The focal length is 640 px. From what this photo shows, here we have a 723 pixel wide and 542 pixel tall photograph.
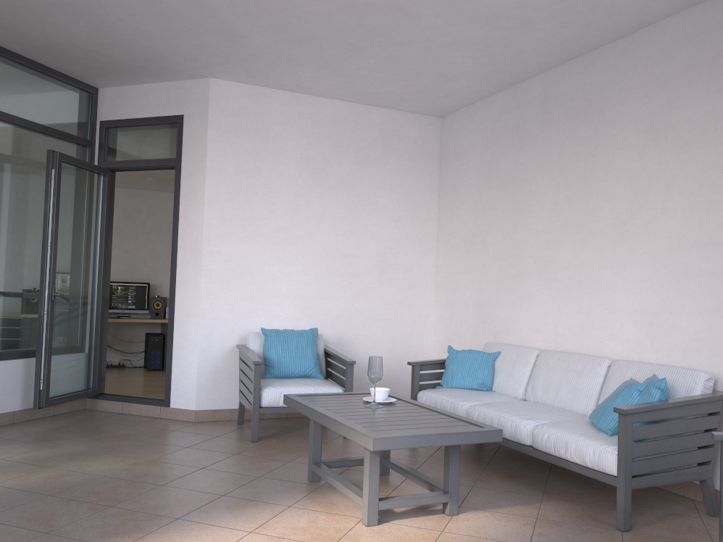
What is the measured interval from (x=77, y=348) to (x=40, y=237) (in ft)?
3.20

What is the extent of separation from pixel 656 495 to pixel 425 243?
3.20m

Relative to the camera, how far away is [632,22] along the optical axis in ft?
13.5

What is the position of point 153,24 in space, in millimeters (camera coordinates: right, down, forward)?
(-1421, -1684, 4401)

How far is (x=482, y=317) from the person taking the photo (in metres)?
5.62

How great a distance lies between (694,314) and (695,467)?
89cm

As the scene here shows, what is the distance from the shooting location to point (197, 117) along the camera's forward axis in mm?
5473

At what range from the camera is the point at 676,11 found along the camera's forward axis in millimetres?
3919

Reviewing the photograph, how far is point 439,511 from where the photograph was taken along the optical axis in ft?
10.9

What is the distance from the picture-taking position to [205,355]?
5.38 meters

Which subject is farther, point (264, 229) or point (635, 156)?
point (264, 229)

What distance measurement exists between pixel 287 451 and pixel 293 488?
0.86m

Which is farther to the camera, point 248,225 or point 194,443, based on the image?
point 248,225

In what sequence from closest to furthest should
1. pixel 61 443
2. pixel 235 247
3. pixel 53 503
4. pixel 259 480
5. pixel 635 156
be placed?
pixel 53 503 → pixel 259 480 → pixel 635 156 → pixel 61 443 → pixel 235 247

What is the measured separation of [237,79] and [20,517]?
12.3ft

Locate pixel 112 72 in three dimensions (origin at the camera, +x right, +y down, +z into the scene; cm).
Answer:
(-209, -167, 539)

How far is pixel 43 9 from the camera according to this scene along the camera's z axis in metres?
4.22

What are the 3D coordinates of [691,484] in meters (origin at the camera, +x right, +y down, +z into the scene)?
(1.90, 1.23, 3.70)

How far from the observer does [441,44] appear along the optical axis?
15.0ft

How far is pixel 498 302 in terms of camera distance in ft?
17.8

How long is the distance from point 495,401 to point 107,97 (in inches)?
169

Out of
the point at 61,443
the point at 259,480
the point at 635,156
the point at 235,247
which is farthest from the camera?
the point at 235,247
